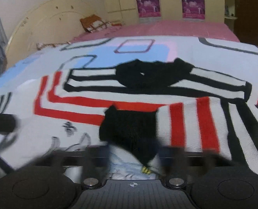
<question>how far is it the black cuff at (130, 128) to the surface at (159, 94)
(1) 7.8 cm
(2) 3.8 cm</question>
<answer>1</answer>
<question>Depth comparison between the black cuff at (130, 128) and the surface at (159, 94): which is farther?
(1) the black cuff at (130, 128)
(2) the surface at (159, 94)</question>
<answer>2</answer>
<question>Give the depth of the headboard at (42, 21) relative to the camera.
(1) 244.1 cm
(2) 113.1 cm</question>
<answer>2</answer>
<question>Tell me how far it is between the headboard at (42, 21) and the surface at (236, 4).
(1) 561.5 cm
(2) 92.2 cm
(3) 168.4 cm
(4) 307.5 cm</question>
<answer>4</answer>
<question>How far into the scene is the surface at (49, 39), counting from the camera?
(1) 127.7 cm
(2) 79.9 cm</question>
<answer>1</answer>
